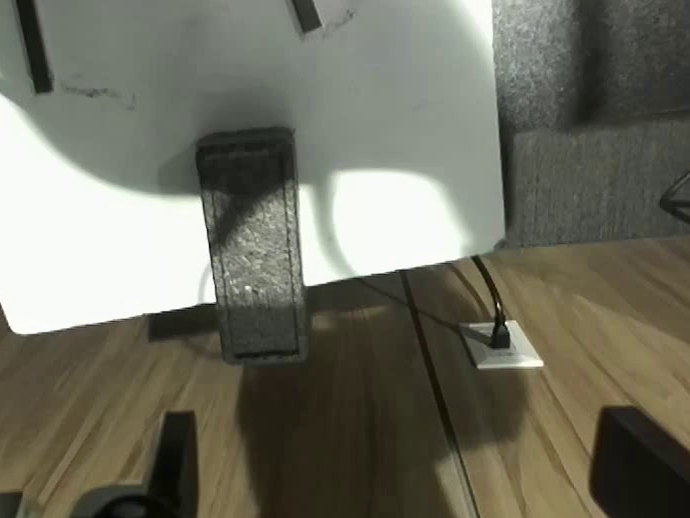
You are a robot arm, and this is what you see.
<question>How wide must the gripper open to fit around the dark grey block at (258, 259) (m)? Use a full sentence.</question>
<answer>The breadth of the dark grey block at (258, 259) is about 0.048 m.</answer>
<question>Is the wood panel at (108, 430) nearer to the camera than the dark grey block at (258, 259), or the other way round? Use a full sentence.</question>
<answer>Of the two, the dark grey block at (258, 259) and the wood panel at (108, 430), the one nearest the camera is the dark grey block.</answer>
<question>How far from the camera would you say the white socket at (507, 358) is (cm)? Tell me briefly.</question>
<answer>The depth of the white socket at (507, 358) is 96.1 cm.</answer>
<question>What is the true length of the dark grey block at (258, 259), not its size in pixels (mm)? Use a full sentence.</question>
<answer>The physical length of the dark grey block at (258, 259) comes to roughly 126 mm.</answer>
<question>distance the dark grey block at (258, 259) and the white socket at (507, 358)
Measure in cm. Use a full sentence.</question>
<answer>Taking depth into account, the dark grey block at (258, 259) and the white socket at (507, 358) are 66.0 cm apart.</answer>
